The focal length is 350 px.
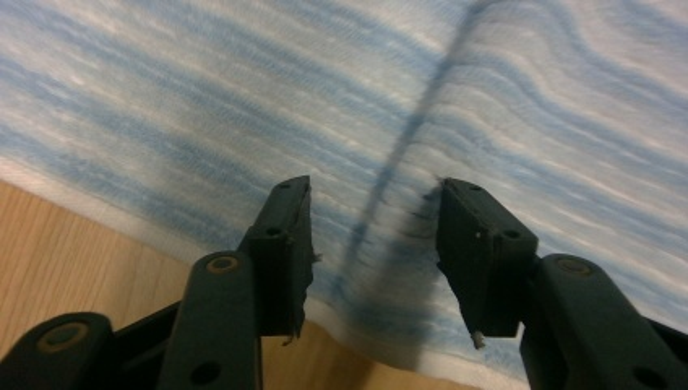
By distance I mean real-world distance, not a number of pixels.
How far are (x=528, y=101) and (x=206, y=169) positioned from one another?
0.356ft

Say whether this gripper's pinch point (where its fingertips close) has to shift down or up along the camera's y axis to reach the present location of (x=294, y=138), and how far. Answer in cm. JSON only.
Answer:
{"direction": "up", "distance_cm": 2.6}

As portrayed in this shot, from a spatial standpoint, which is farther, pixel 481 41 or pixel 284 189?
pixel 481 41

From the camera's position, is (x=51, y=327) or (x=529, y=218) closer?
(x=51, y=327)

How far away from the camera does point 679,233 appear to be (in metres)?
0.120

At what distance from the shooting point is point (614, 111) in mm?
116

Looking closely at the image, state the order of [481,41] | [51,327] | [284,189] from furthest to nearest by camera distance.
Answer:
[481,41] → [284,189] → [51,327]

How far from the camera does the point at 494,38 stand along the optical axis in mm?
114

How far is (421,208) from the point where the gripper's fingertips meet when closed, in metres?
0.017

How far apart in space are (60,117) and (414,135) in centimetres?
11.6

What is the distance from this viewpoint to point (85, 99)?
0.373 ft

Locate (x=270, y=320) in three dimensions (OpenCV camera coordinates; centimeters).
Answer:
(-1.6, 2.7, 7.5)

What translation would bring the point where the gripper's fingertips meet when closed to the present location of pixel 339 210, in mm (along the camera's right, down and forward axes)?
(-11, -2, 4)

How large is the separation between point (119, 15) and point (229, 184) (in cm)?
6.4

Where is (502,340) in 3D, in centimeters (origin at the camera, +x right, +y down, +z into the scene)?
(5.5, 5.1, 12.2)

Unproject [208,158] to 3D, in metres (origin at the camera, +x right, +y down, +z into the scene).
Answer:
(-0.045, -0.012, 0.116)

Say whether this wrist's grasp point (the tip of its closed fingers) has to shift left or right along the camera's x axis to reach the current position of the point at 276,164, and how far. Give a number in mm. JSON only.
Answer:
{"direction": "left", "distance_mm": 32}

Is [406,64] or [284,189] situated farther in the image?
[406,64]

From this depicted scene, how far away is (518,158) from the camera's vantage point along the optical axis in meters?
0.117

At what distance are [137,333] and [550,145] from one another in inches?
4.99

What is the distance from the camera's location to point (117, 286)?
0.119 meters

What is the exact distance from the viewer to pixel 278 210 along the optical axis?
0.081 metres

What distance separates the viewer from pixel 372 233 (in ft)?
0.390

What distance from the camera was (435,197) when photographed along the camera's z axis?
11.7 cm

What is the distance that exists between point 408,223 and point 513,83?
0.057 meters

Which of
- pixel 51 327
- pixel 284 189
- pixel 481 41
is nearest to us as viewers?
pixel 51 327

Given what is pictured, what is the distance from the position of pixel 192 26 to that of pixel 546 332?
126 millimetres
